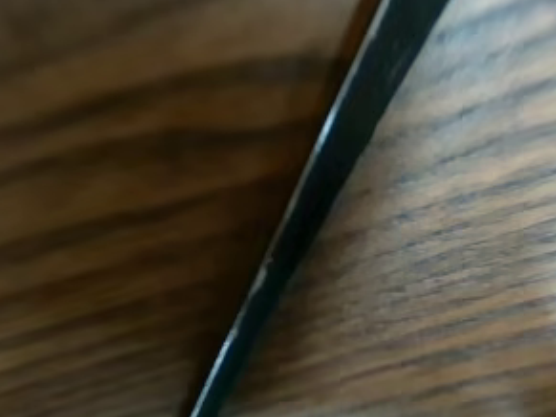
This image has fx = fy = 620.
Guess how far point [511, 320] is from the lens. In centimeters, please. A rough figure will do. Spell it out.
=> nine centimetres
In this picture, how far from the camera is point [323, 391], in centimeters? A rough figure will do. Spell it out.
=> nine centimetres
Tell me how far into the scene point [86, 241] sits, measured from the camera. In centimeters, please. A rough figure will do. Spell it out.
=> eight centimetres
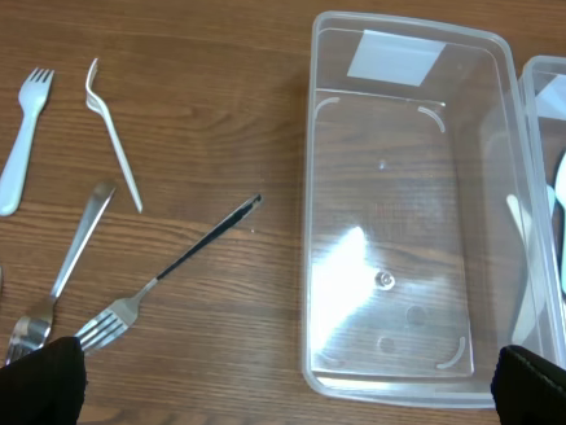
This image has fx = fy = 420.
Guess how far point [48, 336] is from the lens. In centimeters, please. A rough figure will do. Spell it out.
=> thirty-five centimetres
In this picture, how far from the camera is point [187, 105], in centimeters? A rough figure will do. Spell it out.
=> forty-three centimetres
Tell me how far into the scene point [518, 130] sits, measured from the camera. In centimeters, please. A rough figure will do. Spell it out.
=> thirty-five centimetres
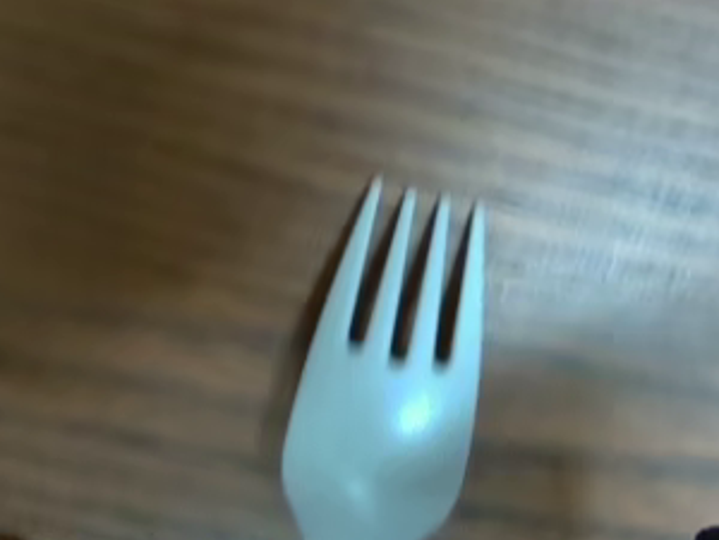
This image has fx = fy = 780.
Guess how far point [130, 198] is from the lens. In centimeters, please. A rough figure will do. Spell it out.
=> twelve centimetres
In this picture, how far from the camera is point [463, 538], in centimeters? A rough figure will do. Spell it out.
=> twelve centimetres
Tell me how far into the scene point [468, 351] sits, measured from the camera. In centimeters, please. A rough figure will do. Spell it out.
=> twelve centimetres
